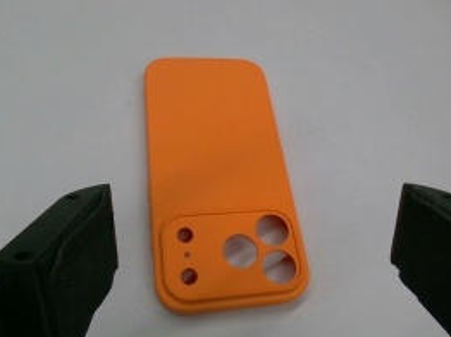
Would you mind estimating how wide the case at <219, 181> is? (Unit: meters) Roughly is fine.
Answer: 0.08 m
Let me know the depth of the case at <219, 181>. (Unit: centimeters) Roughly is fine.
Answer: 20 cm
